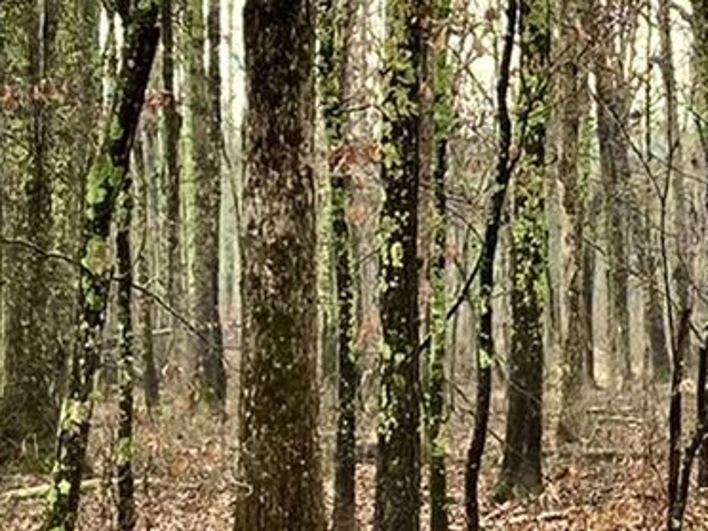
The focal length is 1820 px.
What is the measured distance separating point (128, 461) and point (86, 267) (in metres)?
3.07

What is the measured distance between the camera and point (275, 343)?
32.1ft

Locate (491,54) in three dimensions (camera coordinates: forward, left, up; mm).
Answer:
(9665, -736, 1104)

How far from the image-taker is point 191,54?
1995 centimetres

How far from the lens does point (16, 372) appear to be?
52.3ft

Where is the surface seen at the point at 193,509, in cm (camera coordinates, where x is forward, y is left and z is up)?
(1671, 127, -211)

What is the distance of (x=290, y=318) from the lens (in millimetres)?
9713

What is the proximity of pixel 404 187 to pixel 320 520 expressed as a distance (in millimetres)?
2628

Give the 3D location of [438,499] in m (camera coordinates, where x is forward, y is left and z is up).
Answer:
(8.83, -0.42, -1.11)

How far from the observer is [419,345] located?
873 cm

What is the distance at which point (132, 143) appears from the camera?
6.69 m

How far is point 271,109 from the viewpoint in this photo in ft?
30.4

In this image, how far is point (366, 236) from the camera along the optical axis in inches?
1200

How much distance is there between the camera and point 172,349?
100 feet
